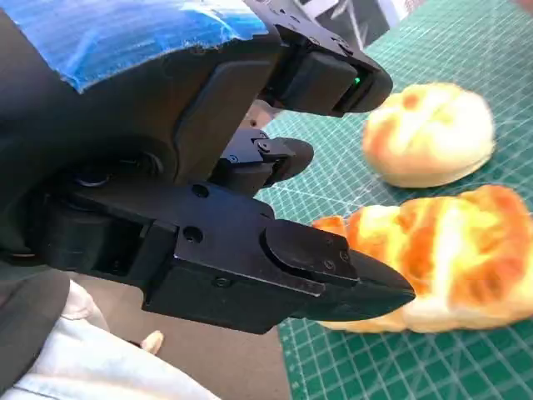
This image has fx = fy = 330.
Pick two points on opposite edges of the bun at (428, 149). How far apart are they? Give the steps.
Real span: about 7.0 cm
Opposite edges: (428, 83), (428, 187)
Span in pixels = 187 - 83 = 104 px
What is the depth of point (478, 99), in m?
0.197
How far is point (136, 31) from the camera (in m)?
0.054
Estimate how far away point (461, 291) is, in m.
0.128
